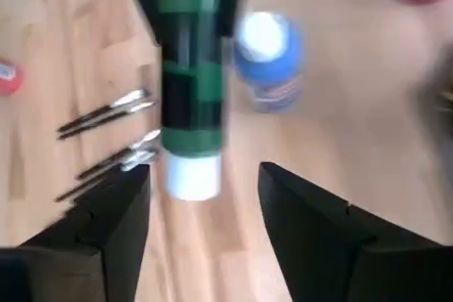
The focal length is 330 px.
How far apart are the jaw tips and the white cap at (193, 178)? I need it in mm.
~50 mm.
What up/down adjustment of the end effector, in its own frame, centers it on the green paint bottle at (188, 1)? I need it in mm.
53 mm up.
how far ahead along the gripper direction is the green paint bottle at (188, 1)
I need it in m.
~0.052 m.
